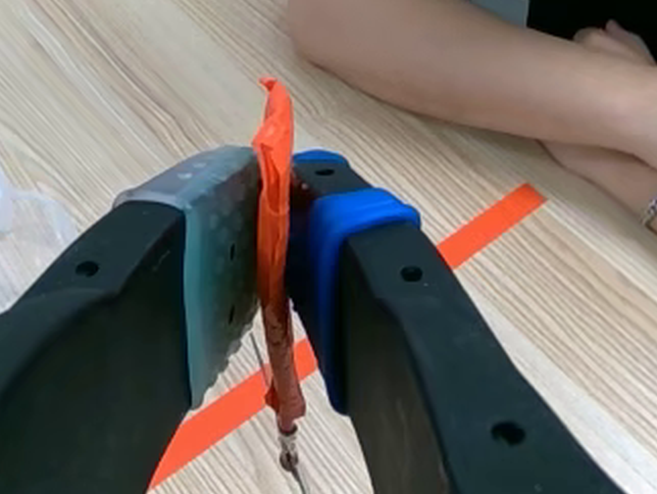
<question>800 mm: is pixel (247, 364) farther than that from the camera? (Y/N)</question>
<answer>N</answer>
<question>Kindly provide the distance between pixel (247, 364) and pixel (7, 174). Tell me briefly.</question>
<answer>A straight line from pixel (247, 364) to pixel (7, 174) would be 226 mm long.</answer>
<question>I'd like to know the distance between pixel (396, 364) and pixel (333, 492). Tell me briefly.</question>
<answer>The direct distance between pixel (396, 364) and pixel (333, 492) works out to 362 mm.</answer>
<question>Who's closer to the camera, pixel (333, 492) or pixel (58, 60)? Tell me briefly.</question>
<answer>Of pixel (333, 492) and pixel (58, 60), the shallower in depth is pixel (333, 492).</answer>
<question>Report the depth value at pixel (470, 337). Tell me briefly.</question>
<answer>Looking through the camera, pixel (470, 337) is about 79 mm away.</answer>
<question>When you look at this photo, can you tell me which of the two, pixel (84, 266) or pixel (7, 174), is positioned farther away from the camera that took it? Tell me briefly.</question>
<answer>Measured from the camera, the farther of pixel (84, 266) and pixel (7, 174) is pixel (7, 174).</answer>
